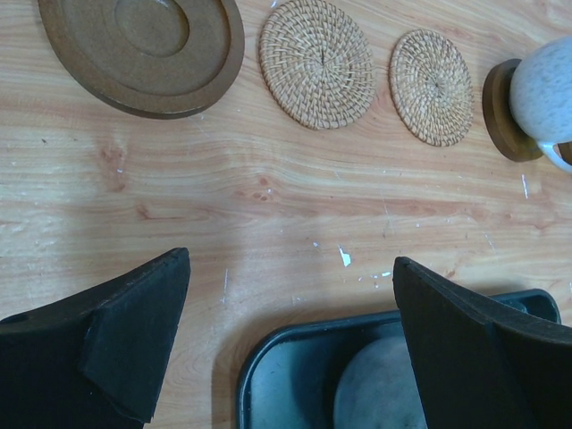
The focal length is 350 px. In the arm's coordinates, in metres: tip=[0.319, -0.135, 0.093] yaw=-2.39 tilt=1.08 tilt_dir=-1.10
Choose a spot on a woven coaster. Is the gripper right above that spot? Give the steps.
Woven coaster: pixel (316, 64)
Where the gripper would land: (231, 261)
Offset right in the picture ≈ 0.053 m
Offset up in the picture ≈ 0.145 m
Picture right, in the arm's axes = (cos(yaw), sin(yaw)) = (cos(-2.39), sin(-2.39)) = (-0.731, -0.683)
Picture up, in the arm's axes = (-sin(yaw), cos(yaw)) = (0.683, -0.731)
Move = offset right · picture right + offset up · picture up = 0.053 · (-0.731, -0.683) + 0.145 · (0.683, -0.731) = (0.060, -0.142) m
Goal = tip + move = (0.319, -0.135) + (0.060, -0.142) = (0.379, -0.277) m
Distance to move = √(0.060² + (-0.142)²) = 0.154 m
Lined up (within 0.02 m)? 0.154 ≥ 0.02, so no
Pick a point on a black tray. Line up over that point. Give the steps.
Black tray: pixel (290, 374)
Where the gripper would land: (231, 261)
Offset right in the picture ≈ 0.044 m
Offset up in the picture ≈ -0.074 m
Picture right, in the arm's axes = (cos(yaw), sin(yaw)) = (cos(-2.39), sin(-2.39)) = (-0.731, -0.683)
Picture up, in the arm's axes = (-sin(yaw), cos(yaw)) = (0.683, -0.731)
Move = offset right · picture right + offset up · picture up = 0.044 · (-0.731, -0.683) + (-0.074) · (0.683, -0.731) = (-0.083, 0.024) m
Goal = tip + move = (0.319, -0.135) + (-0.083, 0.024) = (0.236, -0.111) m
Distance to move = √((-0.083)² + 0.024²) = 0.086 m
Lined up before moving (within 0.02 m)? 0.086 ≥ 0.02, so no
